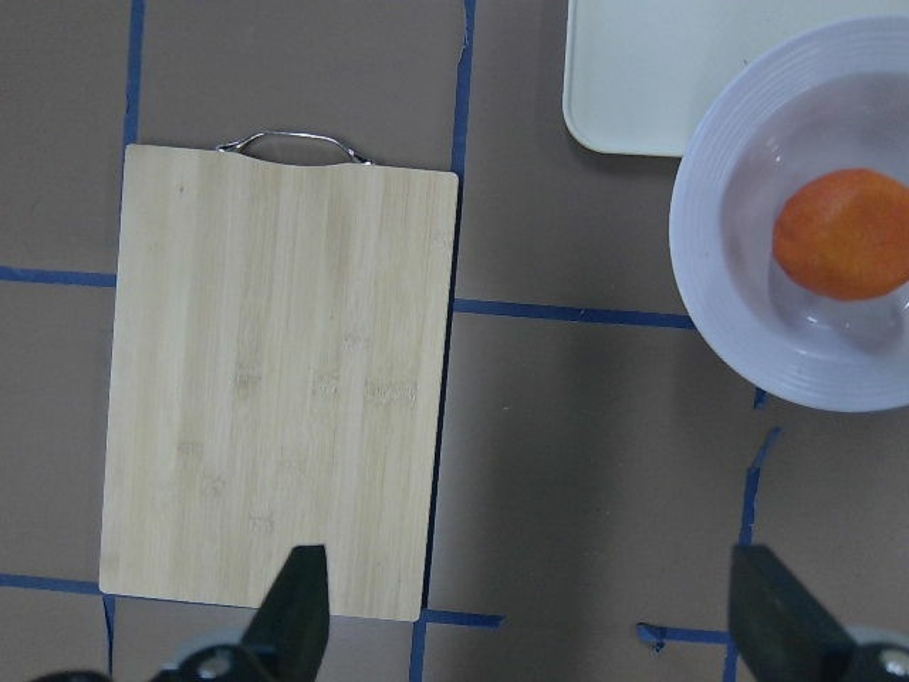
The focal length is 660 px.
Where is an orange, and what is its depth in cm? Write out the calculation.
Position in the image: (841, 230)
Edge pixels: (840, 171), (840, 299)
Size in the image = 299 − 171 = 128 px
True size ≈ 7.1 cm
Depth = focal length × true size / size in the image = 660 × 7.1 / 128 = 36.6 cm
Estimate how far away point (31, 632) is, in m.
0.507
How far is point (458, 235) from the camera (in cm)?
48.6
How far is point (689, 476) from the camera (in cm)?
49.1
